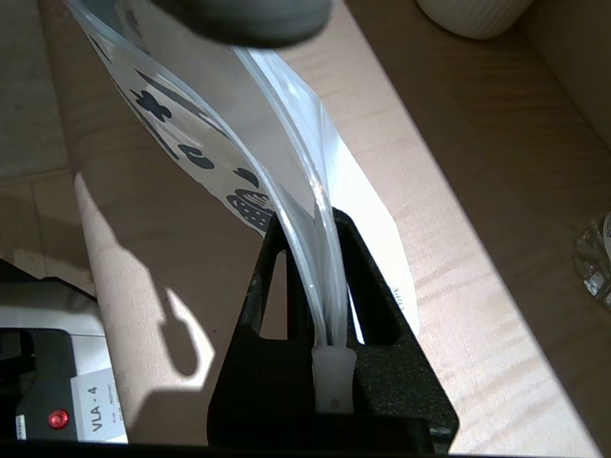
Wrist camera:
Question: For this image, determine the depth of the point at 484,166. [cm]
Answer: Around 27.7cm.

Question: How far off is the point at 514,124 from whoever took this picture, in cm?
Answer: Around 30.2cm.

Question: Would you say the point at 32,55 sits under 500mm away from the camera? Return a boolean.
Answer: False

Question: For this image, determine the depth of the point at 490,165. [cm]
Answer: Around 27.8cm.

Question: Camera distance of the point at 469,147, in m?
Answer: Around 0.281m.

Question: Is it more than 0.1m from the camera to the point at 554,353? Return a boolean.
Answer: True

